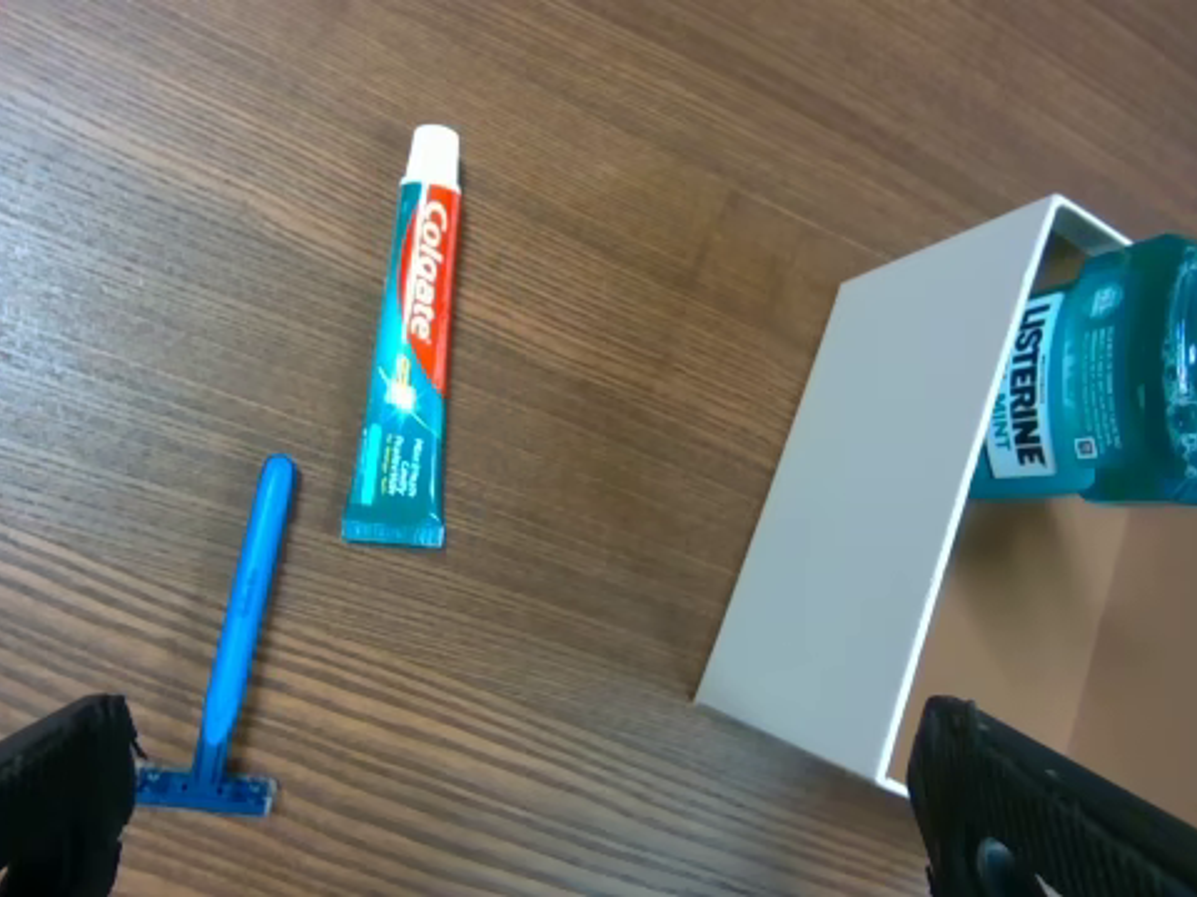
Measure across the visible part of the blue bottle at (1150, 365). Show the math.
True span: about 7.2 cm
Opposite edges: (1145, 501), (1155, 239)
Span in pixels = sqrt((1155 - 1145)^2 + (501 - 239)^2) = 262 px
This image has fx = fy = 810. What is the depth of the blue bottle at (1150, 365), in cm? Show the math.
Depth = focal length * true span / span in pixels = 810 * 7.2 / 262 = 22.3 cm
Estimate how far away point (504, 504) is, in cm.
29.2
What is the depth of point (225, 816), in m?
0.257
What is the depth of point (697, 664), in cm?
30.7
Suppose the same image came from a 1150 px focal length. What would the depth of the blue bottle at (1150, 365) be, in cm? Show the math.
Depth = focal length * true span / span in pixels = 1150 * 7.2 / 262 = 31.6 cm
